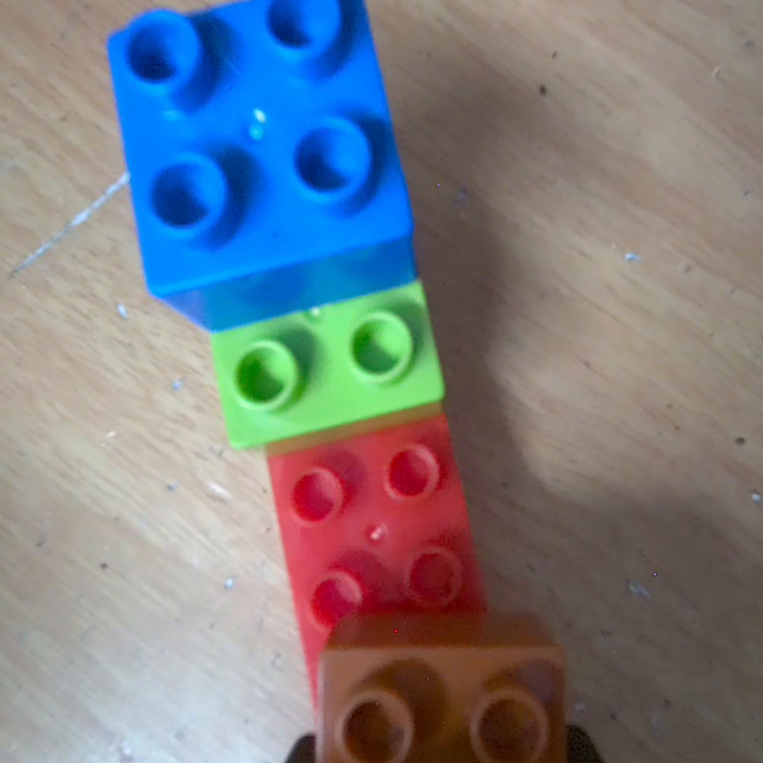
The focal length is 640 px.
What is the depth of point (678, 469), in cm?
12.8
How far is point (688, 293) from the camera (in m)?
0.13
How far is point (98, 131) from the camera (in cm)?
13.7
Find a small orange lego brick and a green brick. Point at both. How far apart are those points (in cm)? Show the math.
Small orange lego brick: pixel (442, 690), depth ≈ 7.6 cm
Green brick: pixel (334, 365), depth ≈ 9.0 cm
Difference across the image ≈ 3.9 cm
Depth difference = 9.0 - 7.6 = 1.4 cm
Distance = √(difference across the image² + depth difference²) = √(3.9² + 1.4²) = 4.1 cm
